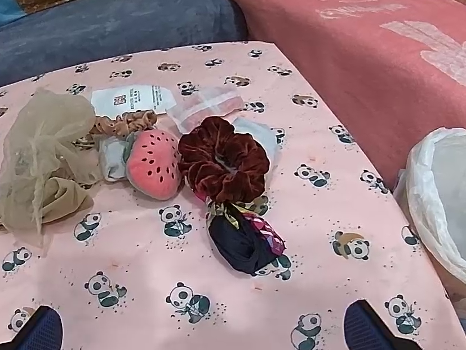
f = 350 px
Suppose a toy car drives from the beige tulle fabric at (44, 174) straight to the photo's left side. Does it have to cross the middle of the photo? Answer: no
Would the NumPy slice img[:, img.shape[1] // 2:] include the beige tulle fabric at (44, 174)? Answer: no
